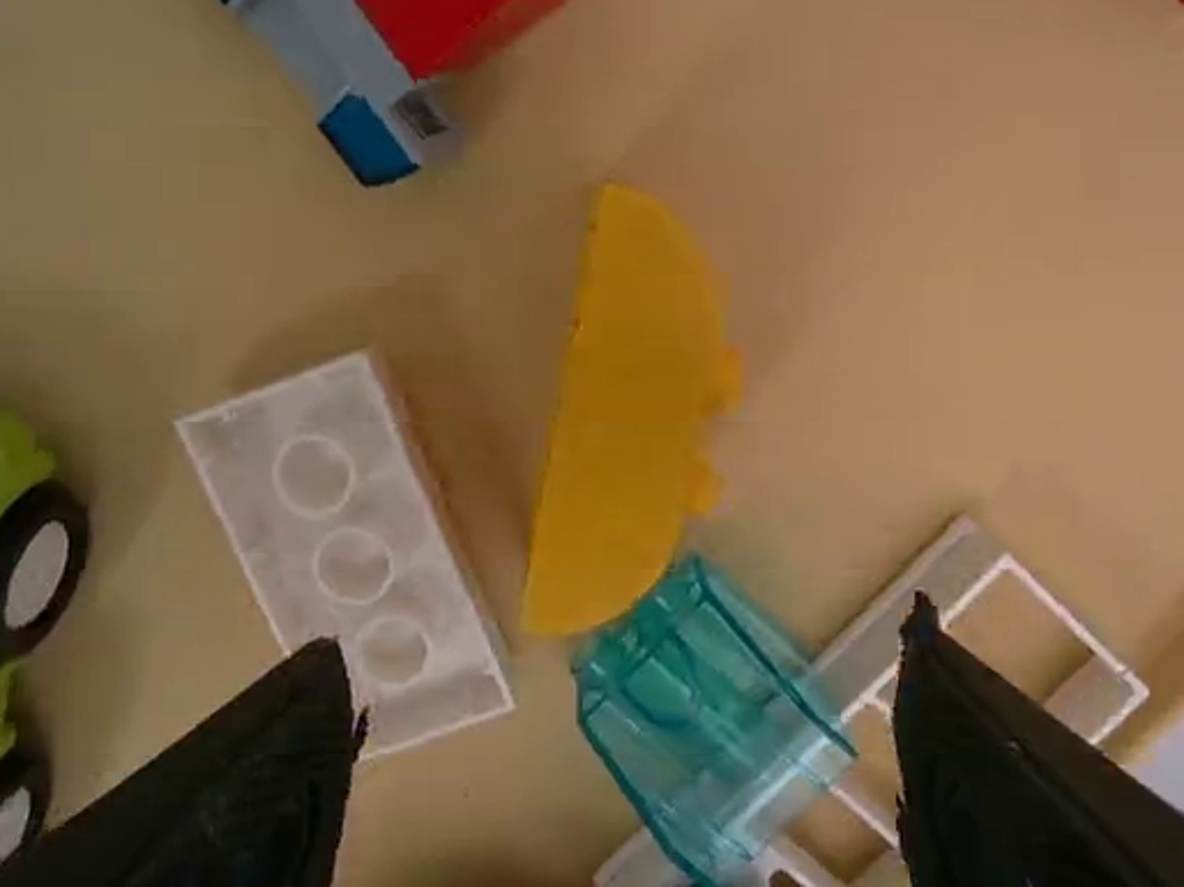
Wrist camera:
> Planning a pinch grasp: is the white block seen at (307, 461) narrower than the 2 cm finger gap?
no
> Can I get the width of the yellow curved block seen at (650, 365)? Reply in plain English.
About 2.1 cm, judging by the image.
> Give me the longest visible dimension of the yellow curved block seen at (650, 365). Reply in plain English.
Estimated 5.8 cm.
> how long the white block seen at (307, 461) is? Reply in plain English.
Around 6.3 cm, longest side.
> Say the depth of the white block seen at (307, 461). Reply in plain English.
Its depth is about 14.1 cm.
